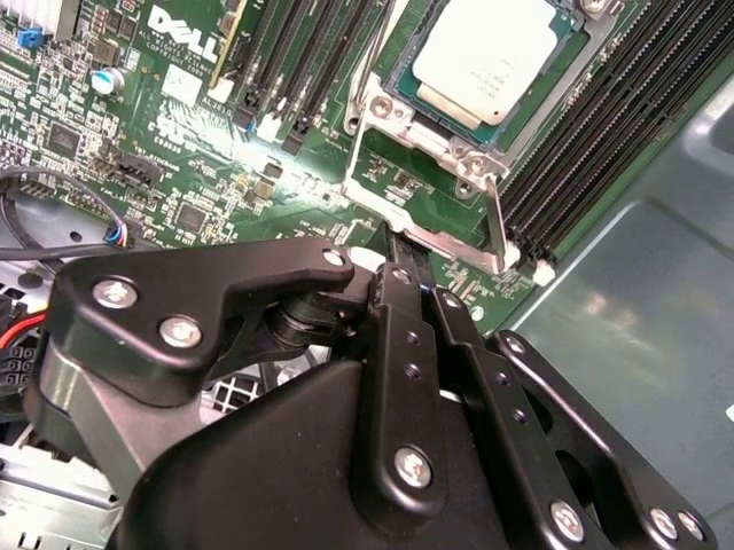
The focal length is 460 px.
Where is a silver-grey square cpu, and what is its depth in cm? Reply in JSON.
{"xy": [487, 59], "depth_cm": 16.6}
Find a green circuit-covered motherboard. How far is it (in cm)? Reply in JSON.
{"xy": [231, 172], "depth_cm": 19.6}
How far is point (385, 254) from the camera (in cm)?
15.0
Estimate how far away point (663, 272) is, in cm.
16.9
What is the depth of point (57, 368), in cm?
6.8
